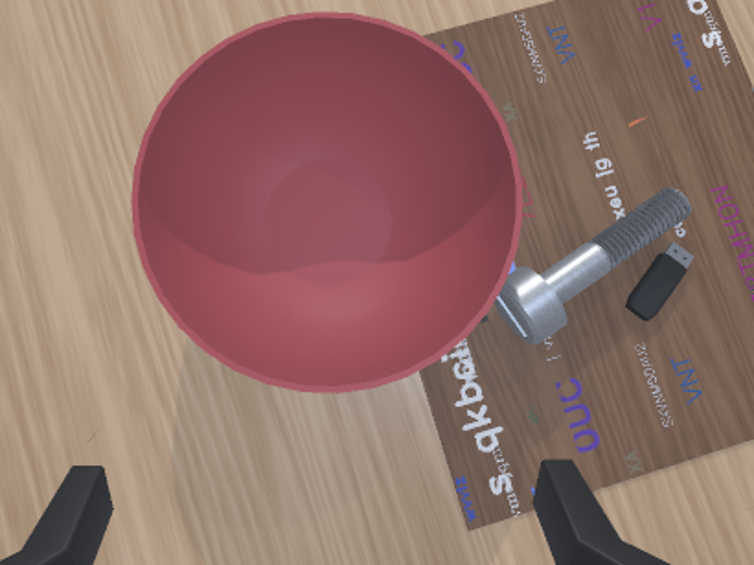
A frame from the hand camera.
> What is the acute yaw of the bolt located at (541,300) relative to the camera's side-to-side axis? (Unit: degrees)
Approximately 34°.
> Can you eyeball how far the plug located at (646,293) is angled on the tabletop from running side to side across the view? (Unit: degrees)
Approximately 52°.
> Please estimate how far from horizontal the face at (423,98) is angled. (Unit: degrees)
Approximately 63°.
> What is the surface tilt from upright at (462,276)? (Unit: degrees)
Approximately 29°.
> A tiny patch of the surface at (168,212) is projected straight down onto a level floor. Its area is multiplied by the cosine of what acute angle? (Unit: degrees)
Approximately 67°.
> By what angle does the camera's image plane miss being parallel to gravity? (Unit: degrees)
Approximately 83°.
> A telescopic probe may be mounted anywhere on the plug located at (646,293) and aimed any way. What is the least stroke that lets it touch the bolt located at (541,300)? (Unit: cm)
Approximately 1.2 centimetres.
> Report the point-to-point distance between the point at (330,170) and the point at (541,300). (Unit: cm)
Approximately 13.5 centimetres.
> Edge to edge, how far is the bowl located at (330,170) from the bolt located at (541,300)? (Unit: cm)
Approximately 2.1 centimetres.
